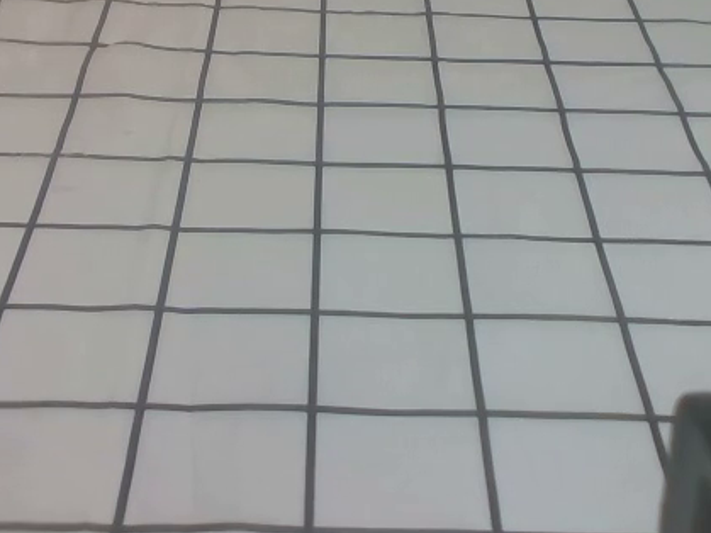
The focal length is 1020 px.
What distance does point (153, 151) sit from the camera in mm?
375

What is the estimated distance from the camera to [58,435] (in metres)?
0.276

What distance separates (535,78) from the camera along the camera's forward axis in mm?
423

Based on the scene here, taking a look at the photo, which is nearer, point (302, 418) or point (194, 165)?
point (302, 418)

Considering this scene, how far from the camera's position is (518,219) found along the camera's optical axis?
0.354m

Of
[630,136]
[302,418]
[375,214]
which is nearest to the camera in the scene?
[302,418]

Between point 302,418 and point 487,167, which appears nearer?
point 302,418

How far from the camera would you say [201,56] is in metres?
0.427

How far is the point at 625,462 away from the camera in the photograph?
0.276 m

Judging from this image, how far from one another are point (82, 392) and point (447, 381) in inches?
4.07

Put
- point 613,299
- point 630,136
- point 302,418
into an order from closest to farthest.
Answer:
point 302,418, point 613,299, point 630,136

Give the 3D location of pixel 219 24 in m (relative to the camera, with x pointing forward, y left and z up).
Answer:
(0.448, 0.059, 0.106)

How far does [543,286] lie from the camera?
329 millimetres

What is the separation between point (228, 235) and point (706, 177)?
17.5 centimetres

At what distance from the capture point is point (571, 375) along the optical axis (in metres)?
0.299

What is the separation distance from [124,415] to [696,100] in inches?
10.39

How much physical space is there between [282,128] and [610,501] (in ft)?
0.629

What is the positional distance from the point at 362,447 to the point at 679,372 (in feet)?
0.322

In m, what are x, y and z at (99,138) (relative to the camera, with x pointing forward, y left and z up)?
(0.380, 0.095, 0.048)

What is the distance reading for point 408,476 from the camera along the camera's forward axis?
0.270 m

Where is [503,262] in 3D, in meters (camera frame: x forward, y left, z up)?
(0.336, -0.048, 0.001)

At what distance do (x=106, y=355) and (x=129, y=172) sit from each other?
0.296 feet
